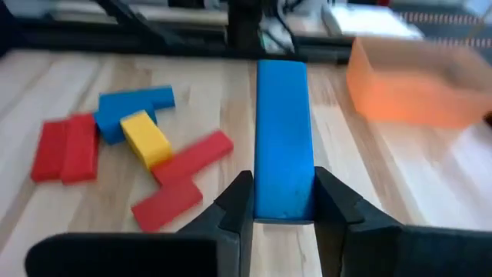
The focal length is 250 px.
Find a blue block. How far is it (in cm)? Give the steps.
Position in the image: (284, 164)
Edge pixels: (255, 141), (311, 141)
Apparent size = 311 - 255 = 56 px
Actual size ~ 2.4 cm
Depth = focal length * actual size / apparent size = 250 * 2.4 / 56 = 10.7 cm
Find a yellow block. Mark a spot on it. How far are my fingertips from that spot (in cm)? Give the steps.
Where the fingertips would meet: at (274, 181), depth ~ 10.9 cm
Yellow block: at (147, 141), depth ~ 25.6 cm
Forward = object depth - fingertip depth = 25.6 - 10.9 = 14.7 cm
Right of the fingertips ~ -11.6 cm
Down from the fingertips ~ -1.7 cm
Distance = sqrt(forward**2 + right**2 + down**2) = sqrt(14.7**2 + (-11.6)**2 + (-1.7)**2) = 18.8 cm
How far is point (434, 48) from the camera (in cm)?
41.3
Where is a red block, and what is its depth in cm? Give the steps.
Position in the image: (156, 211)
Edge pixels: (158, 191), (175, 217)
Apparent size = sqrt((175 - 158)**2 + (217 - 191)**2) = 31 px
Actual size ~ 3.0 cm
Depth = focal length * actual size / apparent size = 250 * 3.0 / 31 = 24.2 cm
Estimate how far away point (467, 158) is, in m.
0.325
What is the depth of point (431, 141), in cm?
33.9
